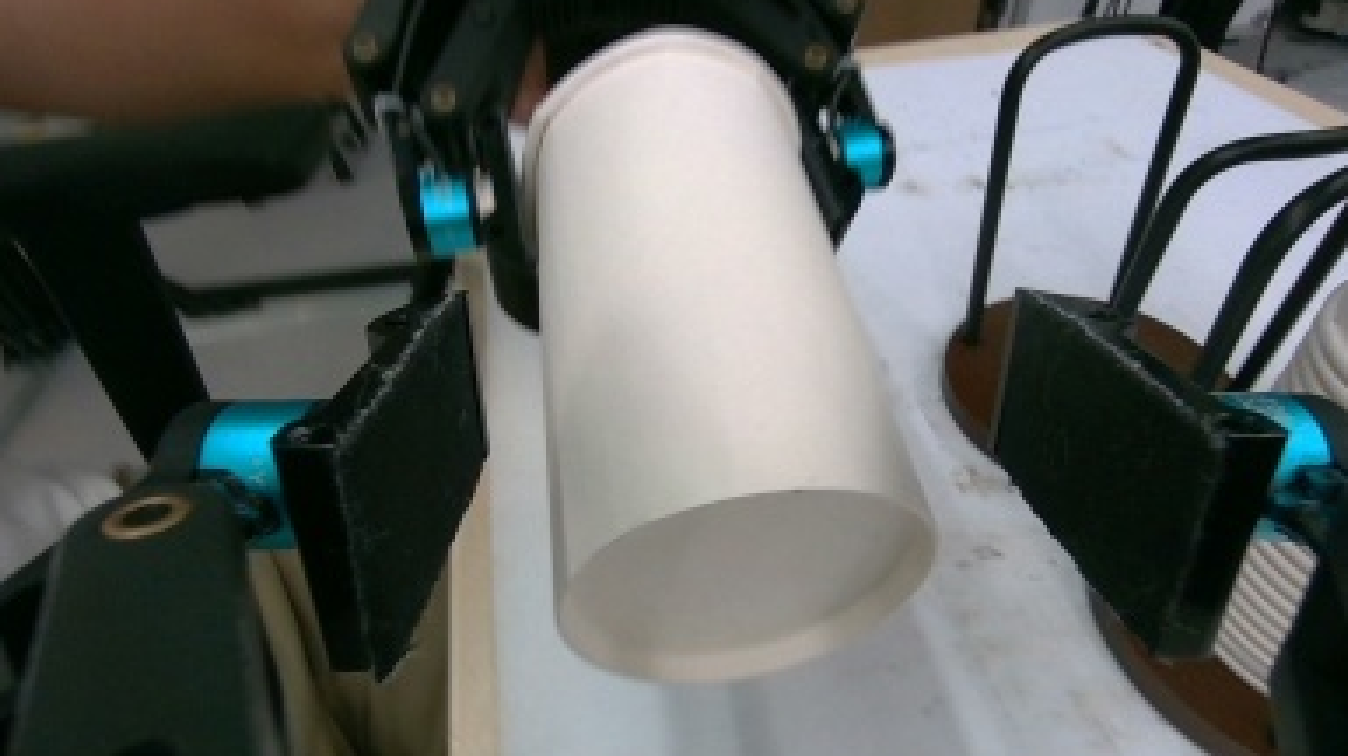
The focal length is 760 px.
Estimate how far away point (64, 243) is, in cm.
38.4
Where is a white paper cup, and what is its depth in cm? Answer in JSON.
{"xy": [744, 537], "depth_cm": 9.5}
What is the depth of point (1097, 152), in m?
0.454
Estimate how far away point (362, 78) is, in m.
0.160
